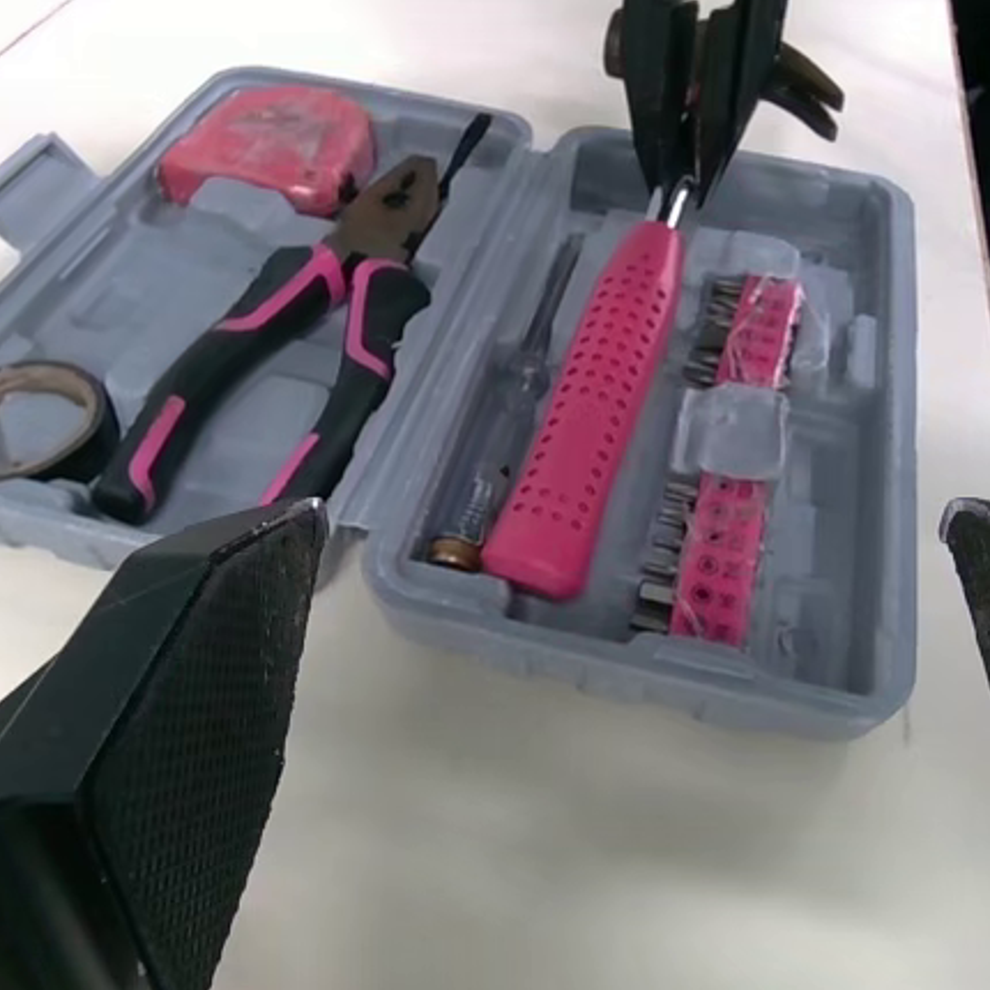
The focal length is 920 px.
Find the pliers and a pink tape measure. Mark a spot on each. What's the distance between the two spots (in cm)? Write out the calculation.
Pliers: pixel (222, 367), depth ≈ 24.0 cm
Pink tape measure: pixel (279, 141), depth ≈ 29.8 cm
Offset in the image plane ≈ 7.9 cm
Depth offset = 29.8 - 24.0 = 5.8 cm
Distance = √(offset in the image plane² + depth offset²) = √(7.9² + 5.8²) = 9.8 cm
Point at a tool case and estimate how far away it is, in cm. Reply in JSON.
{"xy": [49, 254], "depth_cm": 26.0}
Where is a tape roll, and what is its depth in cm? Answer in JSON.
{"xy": [10, 417], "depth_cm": 23.1}
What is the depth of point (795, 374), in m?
0.252
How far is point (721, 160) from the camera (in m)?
0.249
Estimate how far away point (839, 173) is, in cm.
30.6
